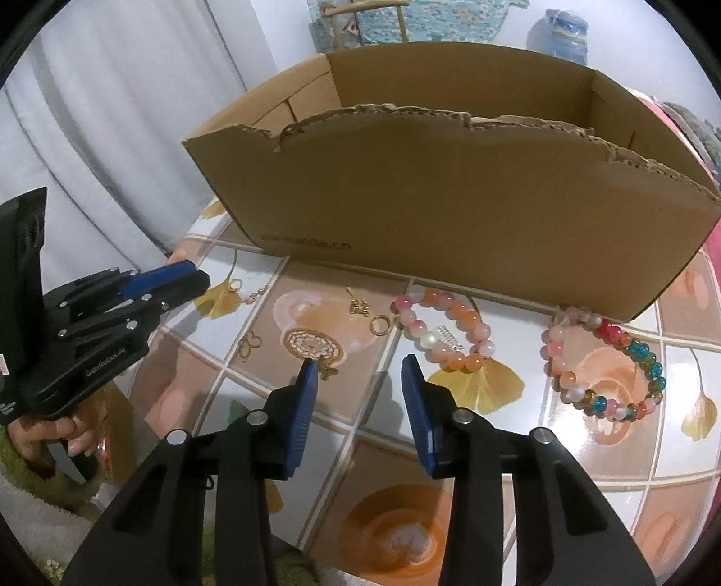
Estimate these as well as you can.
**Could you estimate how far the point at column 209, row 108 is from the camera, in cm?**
Roughly 95.5 centimetres.

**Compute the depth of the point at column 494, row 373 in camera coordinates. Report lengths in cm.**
That's 13.0 centimetres.

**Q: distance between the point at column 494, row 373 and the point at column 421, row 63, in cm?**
They're about 28.6 centimetres apart.

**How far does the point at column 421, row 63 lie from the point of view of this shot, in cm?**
The point at column 421, row 63 sits about 20.0 centimetres away.

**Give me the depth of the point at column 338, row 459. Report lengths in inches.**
It's roughly 4.9 inches from the lens.

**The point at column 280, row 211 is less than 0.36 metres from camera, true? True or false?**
True

